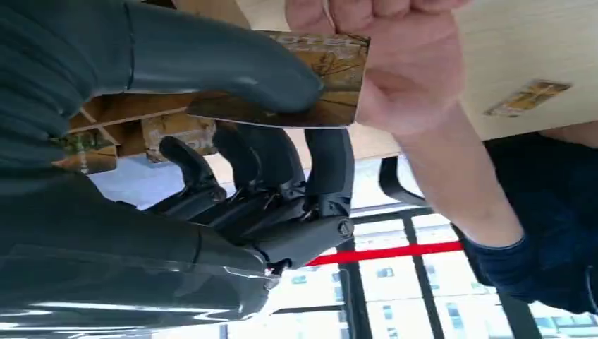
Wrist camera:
Q1. Estimate, in the real 3D scene, the distance from pixel (97, 142) to pixel (204, 152). Tell me briefly.
A1. approx 8.6cm

Q2. How far is pixel (112, 137) from me, looking through this camera? Tell me briefly.
A2. Close to 23.3cm.

Q3. Is pixel (129, 144) less than 10cm out from the lens?
A3. no

Q4. Is pixel (101, 135) nearer than 12cm to the camera or not?
A4. no

Q5. From the camera, how far is pixel (113, 152)? Answer in a sentence.
A5. That's 23.4cm.

Q6. Estimate the camera's range to pixel (185, 128). Tell me briefly.
A6. Maybe 23.7cm.

Q7. I'd like the distance from the camera to pixel (204, 152). Tell me briefly.
A7. Approximately 23.1cm.

